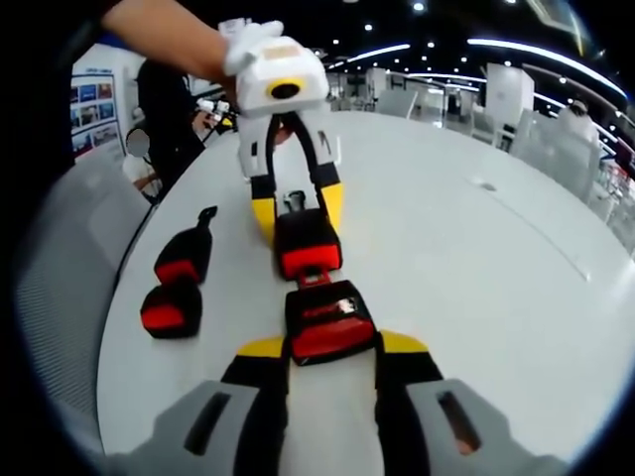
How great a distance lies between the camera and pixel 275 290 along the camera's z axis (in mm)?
162

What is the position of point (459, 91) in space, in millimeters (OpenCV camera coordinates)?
(3582, -4020, 3586)

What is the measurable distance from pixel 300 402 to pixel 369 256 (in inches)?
5.18

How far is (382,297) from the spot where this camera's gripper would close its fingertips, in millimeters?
51

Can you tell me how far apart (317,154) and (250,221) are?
118 mm

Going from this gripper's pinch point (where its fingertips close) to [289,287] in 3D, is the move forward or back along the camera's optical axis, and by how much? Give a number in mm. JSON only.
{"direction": "forward", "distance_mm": 38}

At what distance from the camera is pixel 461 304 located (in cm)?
13.4

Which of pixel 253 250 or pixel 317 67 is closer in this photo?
pixel 317 67

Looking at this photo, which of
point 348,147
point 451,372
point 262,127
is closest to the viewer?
point 451,372

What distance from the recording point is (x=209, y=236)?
0.671 ft

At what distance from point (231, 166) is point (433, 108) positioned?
6.085 meters

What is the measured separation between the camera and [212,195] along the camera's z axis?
1.046 feet

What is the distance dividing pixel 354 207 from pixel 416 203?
0.083 meters

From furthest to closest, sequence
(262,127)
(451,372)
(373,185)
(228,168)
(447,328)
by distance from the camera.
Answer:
(228,168) > (373,185) > (262,127) > (447,328) > (451,372)

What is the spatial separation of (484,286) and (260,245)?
219mm

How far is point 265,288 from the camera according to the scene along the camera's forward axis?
0.164m

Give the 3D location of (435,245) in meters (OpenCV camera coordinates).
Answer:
(0.110, 0.002, 0.189)

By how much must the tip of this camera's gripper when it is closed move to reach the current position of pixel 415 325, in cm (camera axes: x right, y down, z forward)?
(5.9, -0.4, 0.3)

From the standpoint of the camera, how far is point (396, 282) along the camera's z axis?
0.160 metres

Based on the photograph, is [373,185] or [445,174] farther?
[445,174]

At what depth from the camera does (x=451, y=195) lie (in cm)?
26.9

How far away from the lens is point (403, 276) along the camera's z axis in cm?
16.4

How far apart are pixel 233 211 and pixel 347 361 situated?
23.6 cm

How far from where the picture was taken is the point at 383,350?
0.282 feet

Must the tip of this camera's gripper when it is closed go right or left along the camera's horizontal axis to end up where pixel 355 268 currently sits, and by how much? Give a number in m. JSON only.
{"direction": "right", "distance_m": 0.022}

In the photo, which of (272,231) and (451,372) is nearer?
(451,372)

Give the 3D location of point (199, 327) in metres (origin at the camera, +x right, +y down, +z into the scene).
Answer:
(-0.098, 0.066, 0.133)
